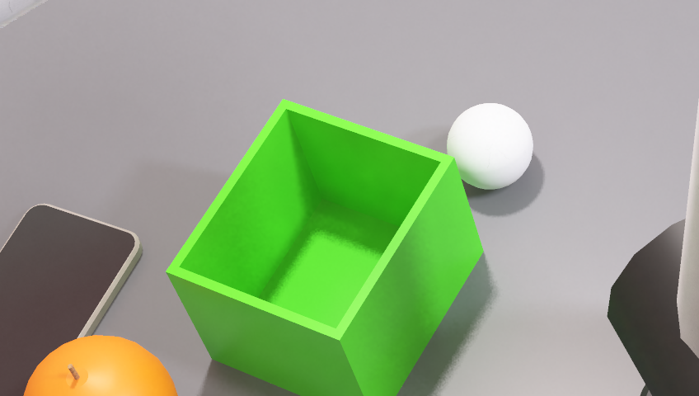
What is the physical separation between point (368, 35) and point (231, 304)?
22.7 centimetres

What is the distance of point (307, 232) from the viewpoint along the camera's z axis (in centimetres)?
110.5

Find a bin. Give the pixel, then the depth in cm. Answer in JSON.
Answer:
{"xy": [322, 252], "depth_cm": 109.5}

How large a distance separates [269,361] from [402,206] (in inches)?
4.08

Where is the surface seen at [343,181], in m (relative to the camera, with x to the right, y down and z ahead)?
(-0.003, -0.008, 1.086)

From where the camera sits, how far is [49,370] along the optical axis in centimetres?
101.3

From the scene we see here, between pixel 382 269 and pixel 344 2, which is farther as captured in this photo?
pixel 344 2

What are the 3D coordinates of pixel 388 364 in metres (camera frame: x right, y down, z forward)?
(0.018, 0.078, 1.023)

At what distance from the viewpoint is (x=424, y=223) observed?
100.9 centimetres

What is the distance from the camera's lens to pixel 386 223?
1097 millimetres

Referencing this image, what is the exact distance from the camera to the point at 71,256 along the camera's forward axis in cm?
112.3

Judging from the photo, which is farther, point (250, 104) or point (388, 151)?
point (250, 104)

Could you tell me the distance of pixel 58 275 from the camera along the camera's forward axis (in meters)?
1.118

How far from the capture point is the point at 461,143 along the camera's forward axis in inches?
42.20

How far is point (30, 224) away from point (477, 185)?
0.238 meters

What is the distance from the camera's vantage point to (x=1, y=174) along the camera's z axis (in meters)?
1.176
